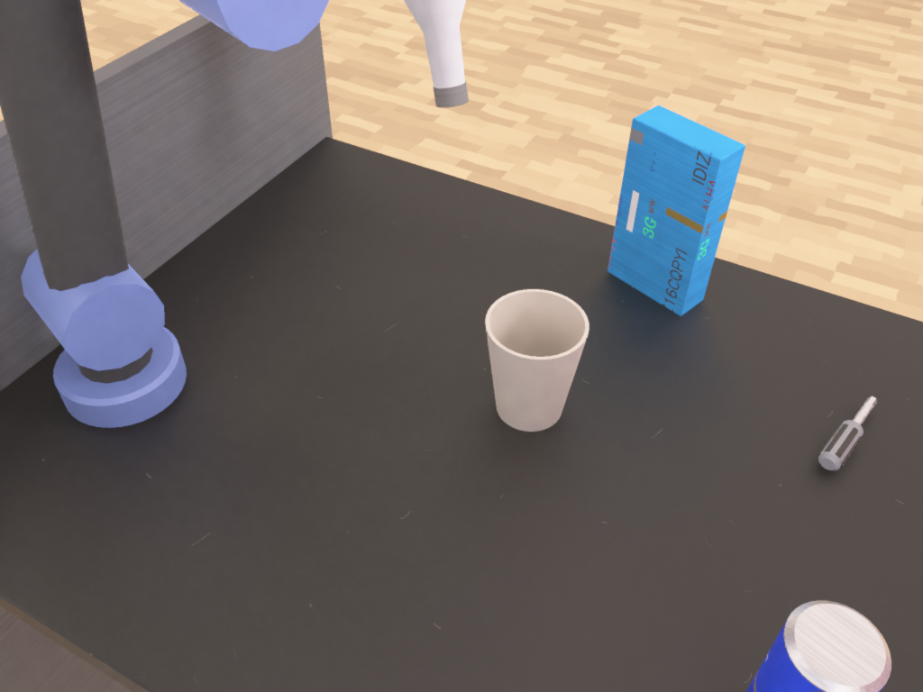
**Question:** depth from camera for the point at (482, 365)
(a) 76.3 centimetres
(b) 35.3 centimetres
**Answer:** a

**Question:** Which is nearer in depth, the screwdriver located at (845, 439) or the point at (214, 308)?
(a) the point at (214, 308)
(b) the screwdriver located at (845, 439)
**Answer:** b

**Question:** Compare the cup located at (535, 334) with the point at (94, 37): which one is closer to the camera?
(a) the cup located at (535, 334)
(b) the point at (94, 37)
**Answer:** a

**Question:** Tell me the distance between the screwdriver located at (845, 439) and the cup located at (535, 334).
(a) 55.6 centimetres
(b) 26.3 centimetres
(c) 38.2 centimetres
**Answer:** b

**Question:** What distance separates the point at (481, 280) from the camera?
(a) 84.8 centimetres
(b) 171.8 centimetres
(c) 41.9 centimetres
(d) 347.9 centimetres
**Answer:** a

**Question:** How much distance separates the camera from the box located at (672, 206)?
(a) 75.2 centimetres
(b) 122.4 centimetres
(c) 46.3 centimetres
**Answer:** a

